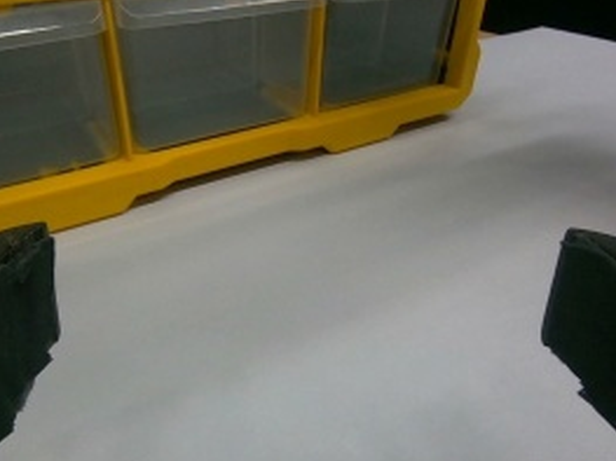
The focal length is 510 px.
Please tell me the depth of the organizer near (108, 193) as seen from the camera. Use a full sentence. The distance from the camera to the organizer near (108, 193) is 25.6 cm.
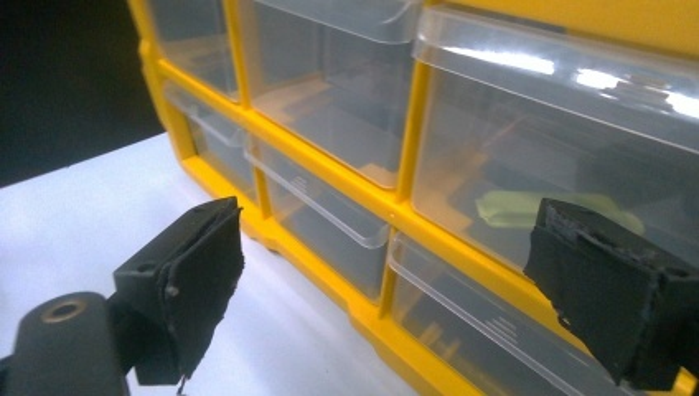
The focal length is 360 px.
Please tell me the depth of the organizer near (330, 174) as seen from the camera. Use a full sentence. The distance from the camera to the organizer near (330, 174) is 18.5 cm.
